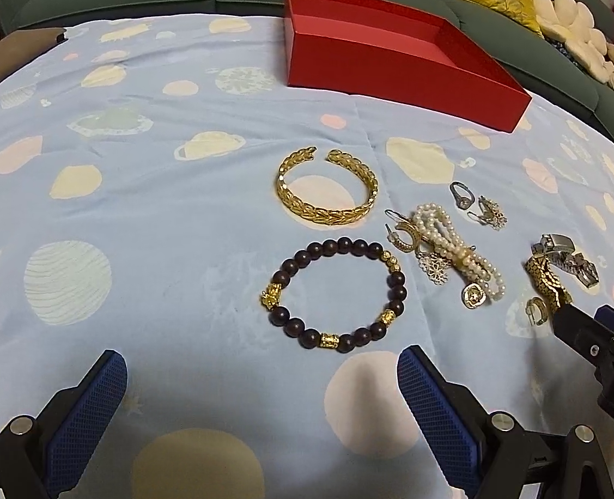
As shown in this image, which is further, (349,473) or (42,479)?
(349,473)

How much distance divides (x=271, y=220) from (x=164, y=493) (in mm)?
136

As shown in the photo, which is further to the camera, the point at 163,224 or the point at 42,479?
the point at 163,224

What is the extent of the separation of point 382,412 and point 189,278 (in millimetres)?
103

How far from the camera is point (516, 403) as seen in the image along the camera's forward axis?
13.5cm

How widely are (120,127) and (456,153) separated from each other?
253 mm

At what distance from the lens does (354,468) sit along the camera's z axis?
0.111 meters

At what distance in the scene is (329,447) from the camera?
0.376 ft

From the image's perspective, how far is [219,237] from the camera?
16.1 cm

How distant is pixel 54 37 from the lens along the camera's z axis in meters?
0.288

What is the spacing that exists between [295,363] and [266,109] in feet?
0.592

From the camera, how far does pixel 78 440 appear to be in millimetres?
63

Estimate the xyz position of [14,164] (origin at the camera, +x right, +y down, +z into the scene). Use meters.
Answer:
(-0.203, -0.063, 0.166)

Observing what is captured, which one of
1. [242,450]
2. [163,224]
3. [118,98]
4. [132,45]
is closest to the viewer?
[242,450]

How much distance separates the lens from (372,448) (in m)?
0.116

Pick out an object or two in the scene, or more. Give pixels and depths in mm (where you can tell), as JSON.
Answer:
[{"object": "blue patterned tablecloth", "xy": [98, 231], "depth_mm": 150}, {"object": "pearl strand", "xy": [458, 248]}, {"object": "gold cuff", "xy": [328, 196], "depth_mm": 189}, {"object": "dark bead bracelet", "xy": [335, 293]}]

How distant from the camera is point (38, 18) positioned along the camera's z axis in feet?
2.011

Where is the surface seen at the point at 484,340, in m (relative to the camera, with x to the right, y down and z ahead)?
(0.093, 0.045, 0.153)
